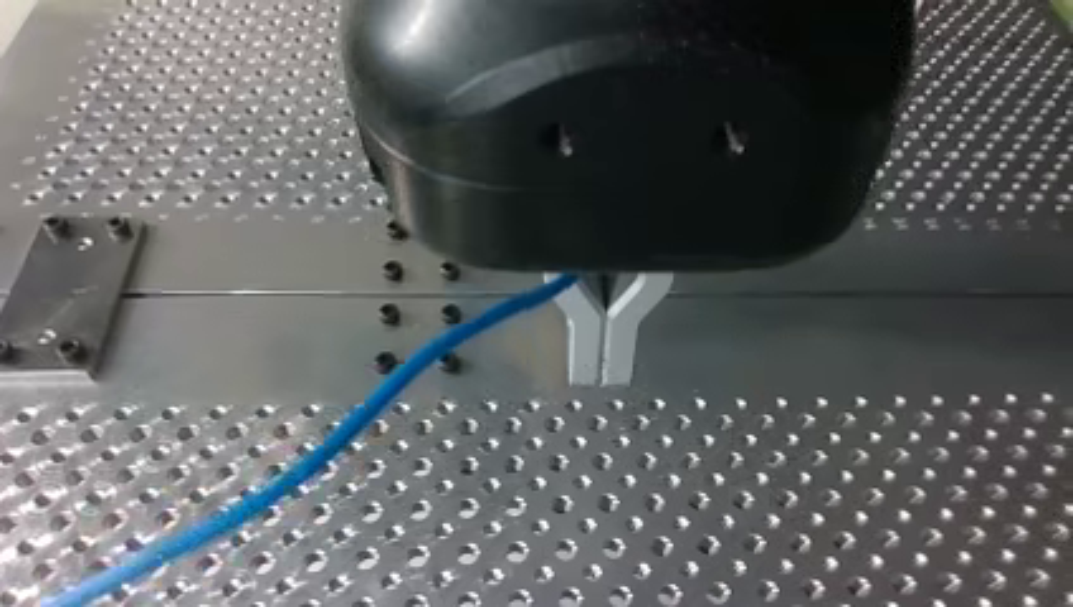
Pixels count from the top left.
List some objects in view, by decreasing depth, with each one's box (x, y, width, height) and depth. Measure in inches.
- black screw: [106, 218, 26, 22]; 15.7 in
- black screw: [43, 215, 25, 25]; 15.5 in
- metal plate: [0, 215, 144, 167]; 14.4 in
- black screw: [375, 352, 22, 22]; 14.2 in
- black screw: [56, 339, 30, 25]; 13.8 in

